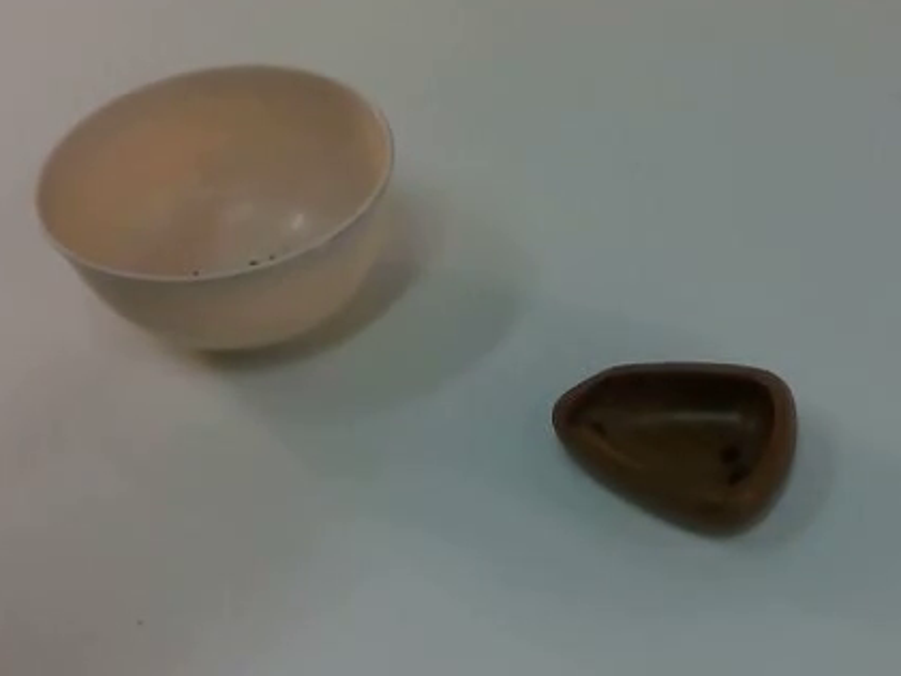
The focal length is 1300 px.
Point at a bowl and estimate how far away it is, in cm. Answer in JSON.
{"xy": [212, 202], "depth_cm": 59.6}
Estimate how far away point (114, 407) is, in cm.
54.2
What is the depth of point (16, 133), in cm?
67.7
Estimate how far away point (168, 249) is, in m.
0.58
